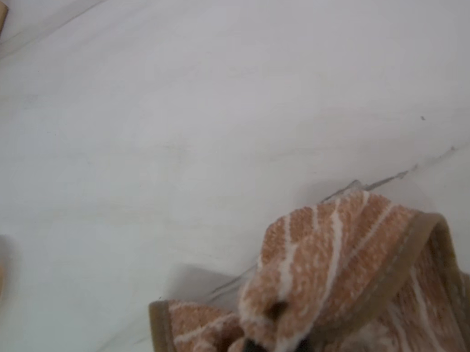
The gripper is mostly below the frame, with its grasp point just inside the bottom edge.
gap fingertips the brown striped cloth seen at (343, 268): 2.7 cm.
